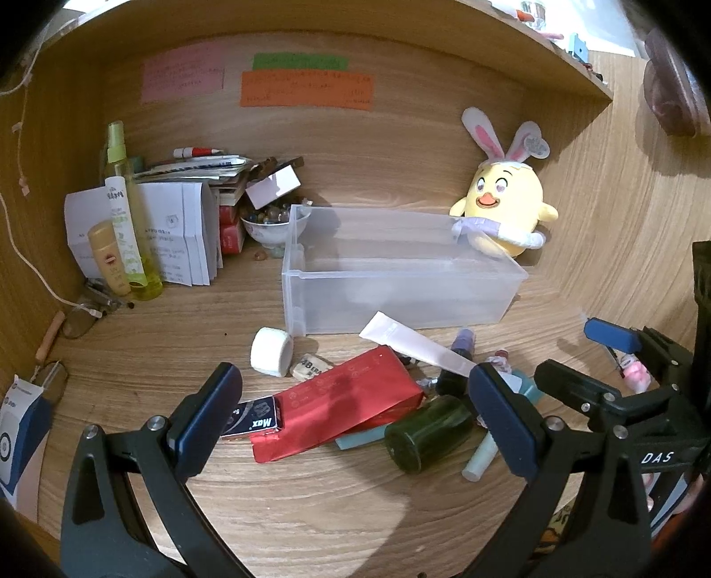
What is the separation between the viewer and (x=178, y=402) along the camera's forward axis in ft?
0.590

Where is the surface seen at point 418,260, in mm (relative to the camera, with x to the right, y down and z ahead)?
(98, -40, 411)

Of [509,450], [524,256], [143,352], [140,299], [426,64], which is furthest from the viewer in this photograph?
[524,256]

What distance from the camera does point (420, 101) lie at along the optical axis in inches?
14.89

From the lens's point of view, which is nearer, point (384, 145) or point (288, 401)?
point (288, 401)

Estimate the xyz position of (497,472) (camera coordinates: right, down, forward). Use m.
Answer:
(0.112, 0.145, 0.155)

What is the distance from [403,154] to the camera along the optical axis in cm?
43.4

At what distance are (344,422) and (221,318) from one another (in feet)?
0.594

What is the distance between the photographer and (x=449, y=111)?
395 millimetres

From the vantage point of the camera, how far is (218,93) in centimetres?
30.1

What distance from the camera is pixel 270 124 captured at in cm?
35.6

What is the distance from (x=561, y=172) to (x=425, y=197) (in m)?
0.273

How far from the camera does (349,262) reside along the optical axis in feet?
1.269

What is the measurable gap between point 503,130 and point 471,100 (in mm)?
97

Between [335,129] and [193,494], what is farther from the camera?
[335,129]

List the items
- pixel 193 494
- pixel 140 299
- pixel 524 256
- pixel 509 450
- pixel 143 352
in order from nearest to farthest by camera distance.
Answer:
pixel 509 450 → pixel 193 494 → pixel 143 352 → pixel 140 299 → pixel 524 256

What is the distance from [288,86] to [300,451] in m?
0.455

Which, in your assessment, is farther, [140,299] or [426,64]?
[426,64]

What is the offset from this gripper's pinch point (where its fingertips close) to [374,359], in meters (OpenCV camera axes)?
(0.015, 0.021, 0.073)

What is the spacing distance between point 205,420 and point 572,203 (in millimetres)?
535

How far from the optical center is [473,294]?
265 millimetres

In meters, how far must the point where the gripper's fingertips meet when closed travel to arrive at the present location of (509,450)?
0.084

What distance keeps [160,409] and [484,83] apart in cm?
66.2

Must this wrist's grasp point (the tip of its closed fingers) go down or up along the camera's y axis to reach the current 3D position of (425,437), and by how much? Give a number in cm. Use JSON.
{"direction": "down", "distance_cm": 5.8}

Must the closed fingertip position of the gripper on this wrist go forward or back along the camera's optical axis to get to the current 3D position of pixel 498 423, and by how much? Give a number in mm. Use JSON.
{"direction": "back", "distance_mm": 55}

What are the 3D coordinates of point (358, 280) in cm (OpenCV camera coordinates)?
(0.3, -0.5, 22.8)

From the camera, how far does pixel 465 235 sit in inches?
15.13
